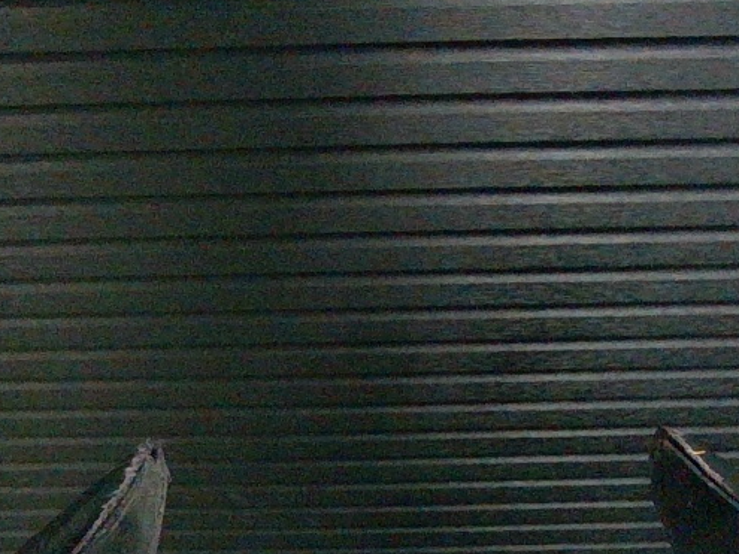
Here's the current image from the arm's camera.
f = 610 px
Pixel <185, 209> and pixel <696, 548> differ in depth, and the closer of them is pixel <696, 548>.
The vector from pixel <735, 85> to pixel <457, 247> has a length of 14.2 cm.
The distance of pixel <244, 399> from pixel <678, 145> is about 26.2 cm.
